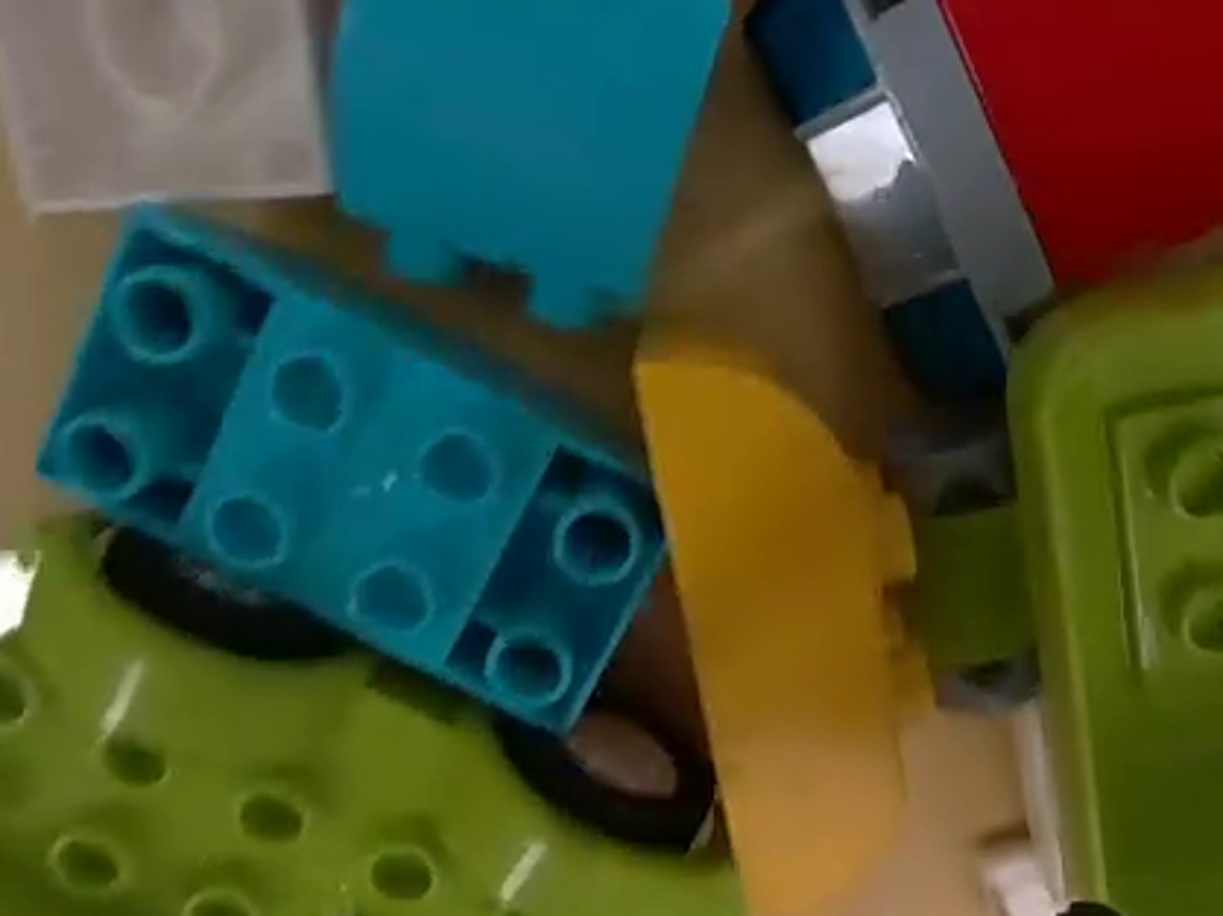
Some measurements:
Q: Someone meant to say 'the right one' of the red block at (1148, 45) and the yellow curved block at (791, 542), as the camera sees them, but said 'the left one' by mistake. Which did they intend, the red block at (1148, 45) or the yellow curved block at (791, 542)?
A. the yellow curved block
B. the red block
A: B.
Q: If the items were listed from top to bottom as they appear in the image, would the red block at (1148, 45) come after the yellow curved block at (791, 542)?
A. yes
B. no
A: B.
Q: If the red block at (1148, 45) were slid sideways to the farther side edge of the photo, which edge would it reach, right or left?
A. left
B. right
A: A.
Q: Treated as a south-up map, would the yellow curved block at (791, 542) lie to the north of the red block at (1148, 45)?
A. no
B. yes
A: B.
